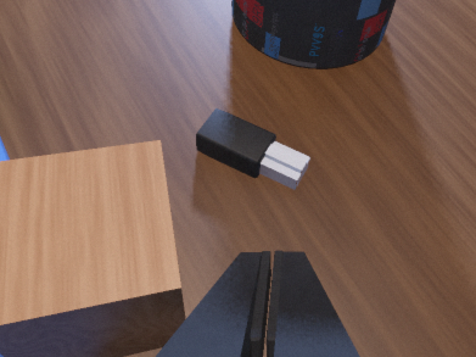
**Question:** Find how much the plug is above or below the end effector axis, per the wrist camera.
[A] down by 0.8 inches [B] up by 0.8 inches
**Answer:** B

**Question:** Which direction and how far sideways to align the fingertips with the plug?
**Answer:** Left by 0.4 inches.

**Question:** To line the hand up with the cube at pixel (78, 255), how far left or right, and how far up or down?
[A] right by 1.8 inches and up by 0.6 inches [B] left by 1.8 inches and up by 0.6 inches
**Answer:** B

**Question:** How far past the fingertips, in the pointing direction, is the plug?
[A] 4.0 inches [B] 18.6 inches [C] 8.6 inches [D] 1.8 inches
**Answer:** D

**Question:** how far do my fingers have to go to hit pixel (127, 55), each way
[A] right by 2.6 inches, down by 1.9 inches and forward by 3.6 inches [B] left by 2.6 inches, up by 1.9 inches and forward by 3.6 inches [C] right by 2.6 inches, up by 1.9 inches and forward by 3.6 inches [D] left by 2.6 inches, down by 1.9 inches and forward by 3.6 inches
**Answer:** B

